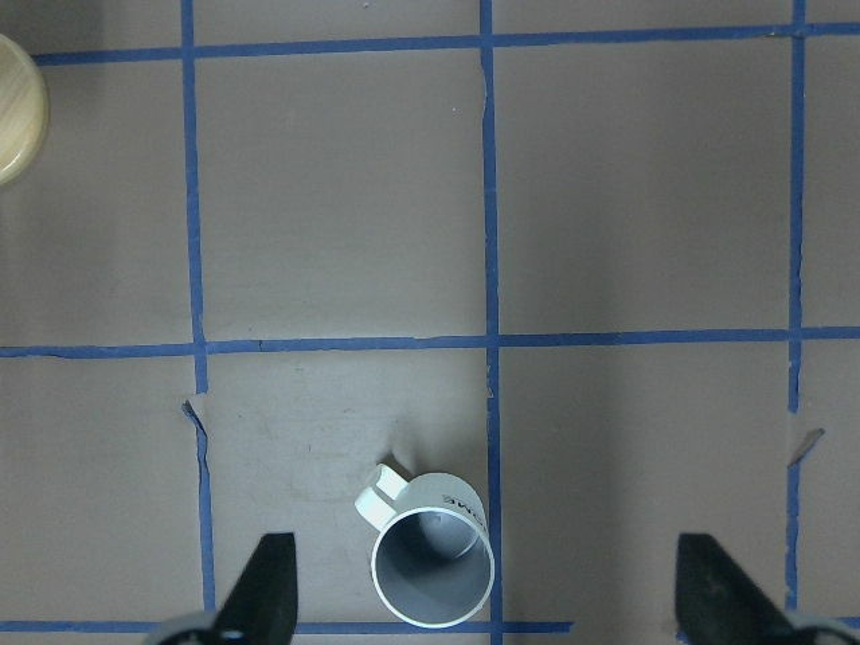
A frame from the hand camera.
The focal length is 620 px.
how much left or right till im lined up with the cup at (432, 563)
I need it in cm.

1.6 centimeters to the left, more or less.

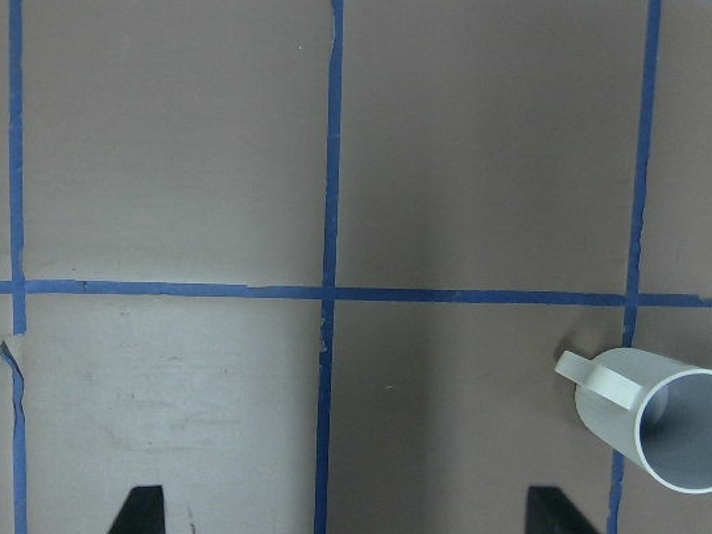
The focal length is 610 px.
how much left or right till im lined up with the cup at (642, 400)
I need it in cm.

21.2 centimeters to the right, more or less.

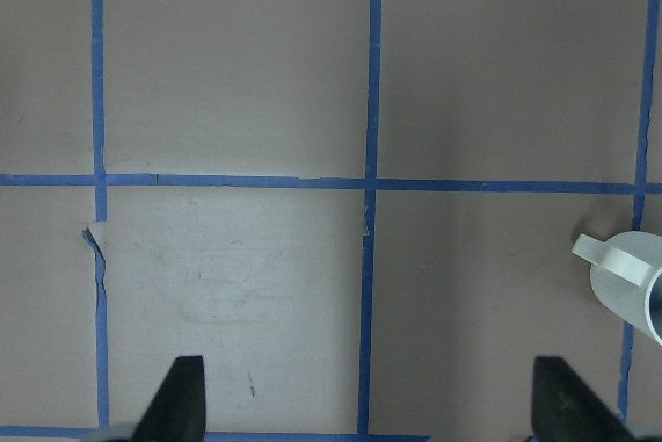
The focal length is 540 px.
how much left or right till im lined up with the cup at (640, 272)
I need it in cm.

22.3 centimeters to the right, more or less.

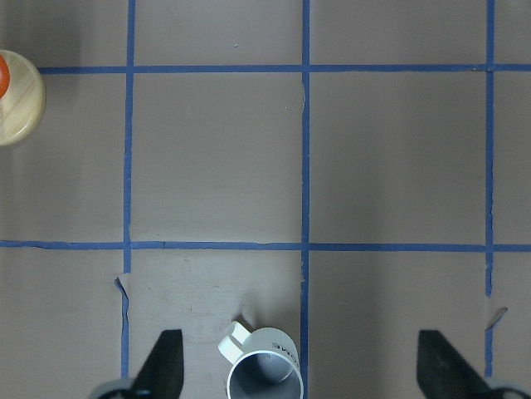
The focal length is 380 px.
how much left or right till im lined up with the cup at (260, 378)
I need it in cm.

2.4 centimeters to the left, more or less.

